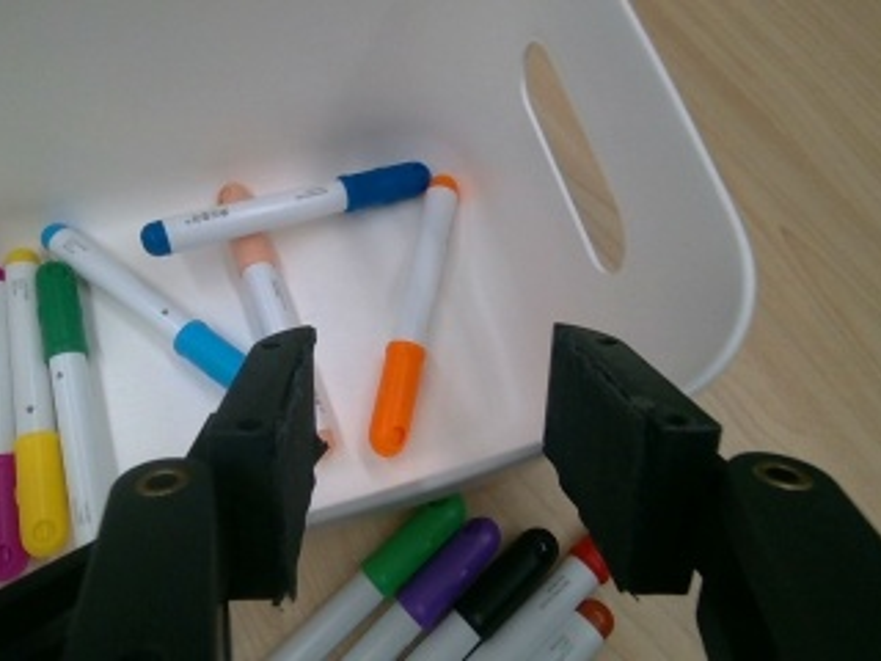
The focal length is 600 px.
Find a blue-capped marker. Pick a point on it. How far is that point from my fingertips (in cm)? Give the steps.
Where the fingertips would meet: pixel (429, 366), depth ≈ 11.2 cm
Blue-capped marker: pixel (282, 207), depth ≈ 26.7 cm
Ahead = object depth - fingertip depth = 26.7 - 11.2 = 15.5 cm
Right of the fingertips ≈ -5.3 cm
Down from the fingertips ≈ -6.1 cm
Distance = √(ahead² + right² + down²) = √(15.5² + (-5.3)² + (-6.1)²) = 17.5 cm
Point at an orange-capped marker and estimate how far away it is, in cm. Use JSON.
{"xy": [406, 342], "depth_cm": 25.5}
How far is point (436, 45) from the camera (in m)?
0.236
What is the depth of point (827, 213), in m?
0.296
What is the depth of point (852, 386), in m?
0.265
